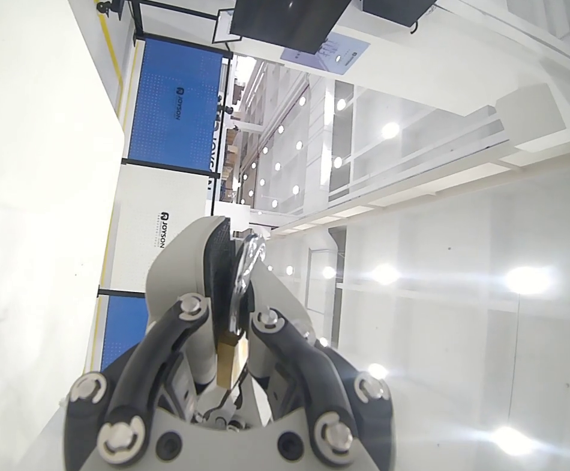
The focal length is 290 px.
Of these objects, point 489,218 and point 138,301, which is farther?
point 489,218

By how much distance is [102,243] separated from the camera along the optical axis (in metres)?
0.588

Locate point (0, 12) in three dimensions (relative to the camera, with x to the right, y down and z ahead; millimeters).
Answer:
(-219, -178, 180)

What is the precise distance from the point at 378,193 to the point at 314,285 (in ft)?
13.665

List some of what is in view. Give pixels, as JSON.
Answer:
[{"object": "silver shackle", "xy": [248, 267]}]

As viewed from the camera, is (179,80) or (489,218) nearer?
(179,80)

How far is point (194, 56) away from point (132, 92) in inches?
32.35

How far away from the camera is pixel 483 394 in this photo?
6.213 m

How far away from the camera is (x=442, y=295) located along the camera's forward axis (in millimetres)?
7075

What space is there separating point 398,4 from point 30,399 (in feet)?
12.173

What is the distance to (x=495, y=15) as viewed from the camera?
317.0 centimetres

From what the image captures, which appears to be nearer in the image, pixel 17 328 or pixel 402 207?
pixel 17 328

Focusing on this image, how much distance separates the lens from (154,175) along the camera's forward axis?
2986 mm

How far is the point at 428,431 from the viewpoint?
274.30 inches

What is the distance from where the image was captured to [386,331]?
8130 mm

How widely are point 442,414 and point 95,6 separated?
902.2cm

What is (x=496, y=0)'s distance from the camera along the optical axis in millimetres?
3190

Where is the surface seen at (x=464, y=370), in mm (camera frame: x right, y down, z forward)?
(3854, 2918, 6530)
